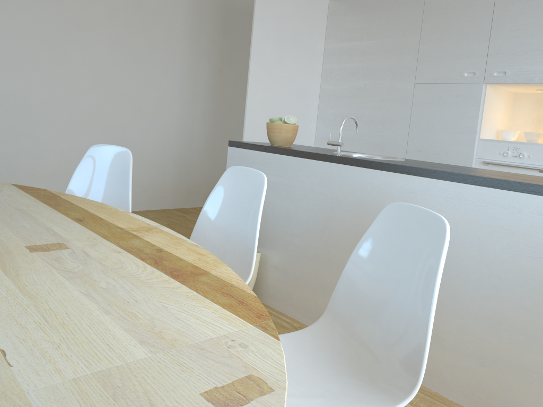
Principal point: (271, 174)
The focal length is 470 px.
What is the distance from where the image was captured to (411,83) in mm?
4115

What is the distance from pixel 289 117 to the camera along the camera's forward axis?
9.56 ft

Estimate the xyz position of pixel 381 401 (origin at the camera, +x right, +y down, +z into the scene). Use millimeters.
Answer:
(250, 519, 1067)

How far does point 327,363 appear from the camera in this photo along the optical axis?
1268 mm

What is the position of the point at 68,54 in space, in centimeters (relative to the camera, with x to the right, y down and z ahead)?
(-194, -114, 447)

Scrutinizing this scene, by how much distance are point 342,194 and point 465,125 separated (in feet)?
6.15

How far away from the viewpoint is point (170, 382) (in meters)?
0.62

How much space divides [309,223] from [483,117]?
1982 mm

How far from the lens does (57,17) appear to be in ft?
14.3

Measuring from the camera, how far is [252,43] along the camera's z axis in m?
4.23

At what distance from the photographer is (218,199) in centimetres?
195

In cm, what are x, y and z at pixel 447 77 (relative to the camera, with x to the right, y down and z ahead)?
(145, -79, 387)

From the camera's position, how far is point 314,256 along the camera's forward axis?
254 centimetres

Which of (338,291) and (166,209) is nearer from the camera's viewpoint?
(338,291)

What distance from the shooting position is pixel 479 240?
1.89m

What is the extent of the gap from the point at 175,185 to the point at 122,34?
175cm

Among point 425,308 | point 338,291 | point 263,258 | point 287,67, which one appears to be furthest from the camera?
point 287,67

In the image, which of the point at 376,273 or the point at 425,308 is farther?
the point at 376,273

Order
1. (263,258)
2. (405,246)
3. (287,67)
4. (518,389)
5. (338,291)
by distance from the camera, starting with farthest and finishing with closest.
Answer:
(287,67) → (263,258) → (518,389) → (338,291) → (405,246)

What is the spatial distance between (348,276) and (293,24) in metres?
3.59

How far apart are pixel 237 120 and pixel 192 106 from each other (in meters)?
0.69

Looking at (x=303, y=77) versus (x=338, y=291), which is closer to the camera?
(x=338, y=291)

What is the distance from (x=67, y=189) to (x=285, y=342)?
158 cm
